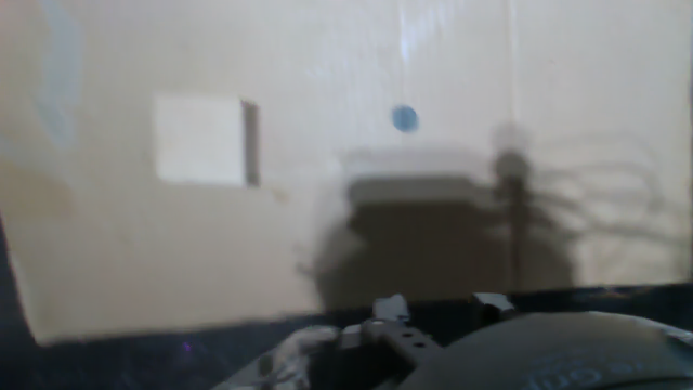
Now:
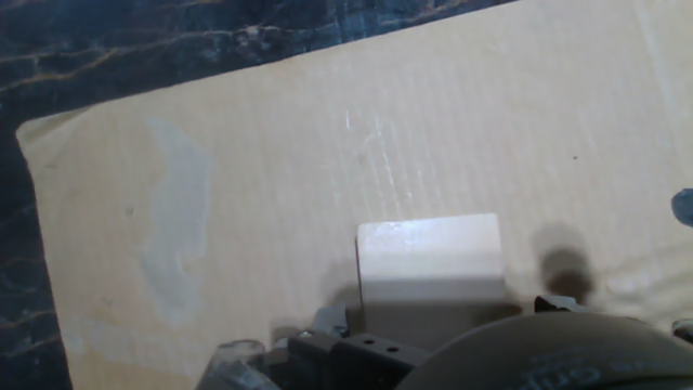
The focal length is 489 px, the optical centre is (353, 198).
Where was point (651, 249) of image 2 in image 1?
[374, 144]
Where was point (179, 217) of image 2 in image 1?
[61, 77]
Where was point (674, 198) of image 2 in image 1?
[393, 110]
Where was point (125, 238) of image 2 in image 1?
[24, 88]
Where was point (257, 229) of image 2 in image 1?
[115, 93]
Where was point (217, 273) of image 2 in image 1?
[86, 120]
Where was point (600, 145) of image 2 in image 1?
[353, 70]
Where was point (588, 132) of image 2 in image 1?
[347, 59]
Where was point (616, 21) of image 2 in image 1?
out of view
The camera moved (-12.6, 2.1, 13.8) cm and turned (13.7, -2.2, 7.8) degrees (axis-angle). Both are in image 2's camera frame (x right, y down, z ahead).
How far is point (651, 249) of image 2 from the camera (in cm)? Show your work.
Same point in image 1: (374, 144)
Lens distortion: small
Corrected for the turn = (374, 144) rotated by (-13.7, 2.2, -7.8) degrees = (393, 257)
Parallax in x = 393 - 651 = -258 px
Pixels from centre = 393 - 353 = 40 px
Depth = (focal length · move right - pixels from centre · move ahead) / parallax = (489 · (-12.6) - 40 · 13.8) / (-258) = (-6161.4 - 552) / (-258) = -6713.4 / (-258) = 26.0 cm
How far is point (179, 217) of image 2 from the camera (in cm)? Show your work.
Same point in image 1: (61, 77)
Lens distortion: small
Corrected for the turn = (61, 77) rotated by (-13.7, 2.2, -7.8) degrees = (86, 235)
Parallax in x = 86 - 179 = -93 px
Pixels from centre = 86 - 353 = -267 px
Depth = (focal length · move right - pixels from centre · move ahead) / parallax = (489 · (-12.6) - (-267) · 13.8) / (-93) = (-6161.4 - (-3684.6)) / (-93) = -2476.8 / (-93) = 26.6 cm
